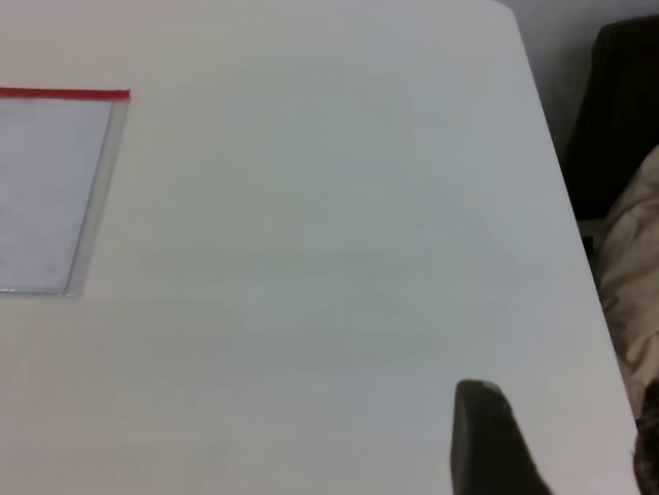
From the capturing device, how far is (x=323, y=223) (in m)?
0.58

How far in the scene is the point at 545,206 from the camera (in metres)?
0.60

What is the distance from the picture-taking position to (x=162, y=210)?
1.887ft

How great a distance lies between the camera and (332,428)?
478mm

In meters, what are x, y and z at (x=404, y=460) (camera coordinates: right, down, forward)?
(0.060, 0.154, 0.467)

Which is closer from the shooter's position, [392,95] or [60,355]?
[60,355]

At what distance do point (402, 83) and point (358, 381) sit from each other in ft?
1.13

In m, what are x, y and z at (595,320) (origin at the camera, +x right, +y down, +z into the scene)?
(0.230, 0.057, 0.535)

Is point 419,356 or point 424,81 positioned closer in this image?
point 419,356

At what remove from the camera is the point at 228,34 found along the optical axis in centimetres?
70.9

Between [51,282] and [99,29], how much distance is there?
0.32 meters

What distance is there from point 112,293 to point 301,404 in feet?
0.61

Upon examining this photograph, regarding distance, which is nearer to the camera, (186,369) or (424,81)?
(186,369)

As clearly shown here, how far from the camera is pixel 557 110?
3.494ft

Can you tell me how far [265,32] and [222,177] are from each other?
0.702ft

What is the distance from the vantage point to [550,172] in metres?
0.62

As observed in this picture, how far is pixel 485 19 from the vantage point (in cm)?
74.6

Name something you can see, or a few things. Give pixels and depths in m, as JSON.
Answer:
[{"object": "bag", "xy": [115, 96], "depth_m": 0.649}]
